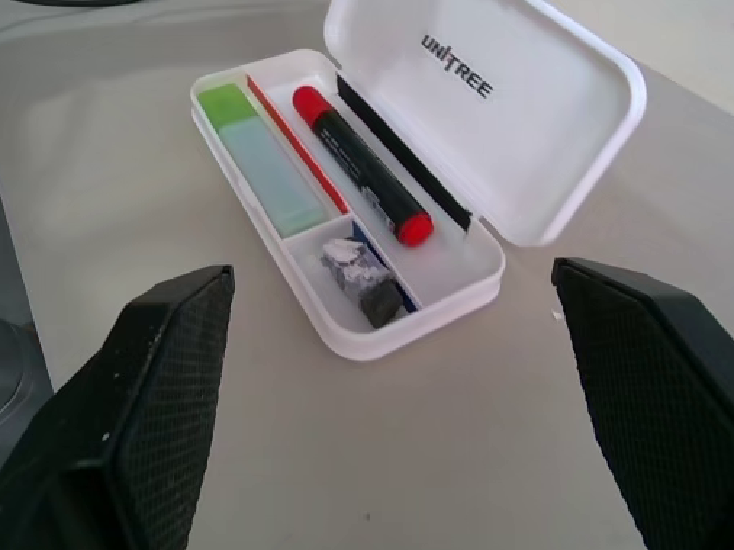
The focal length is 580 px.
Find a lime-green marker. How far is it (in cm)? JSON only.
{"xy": [292, 203], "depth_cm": 27.2}
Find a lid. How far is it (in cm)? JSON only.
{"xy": [505, 95], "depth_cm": 25.2}
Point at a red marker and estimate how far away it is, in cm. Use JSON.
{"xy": [402, 211], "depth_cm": 26.3}
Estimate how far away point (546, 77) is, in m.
0.233
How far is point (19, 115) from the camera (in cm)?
33.7
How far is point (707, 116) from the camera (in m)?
0.344
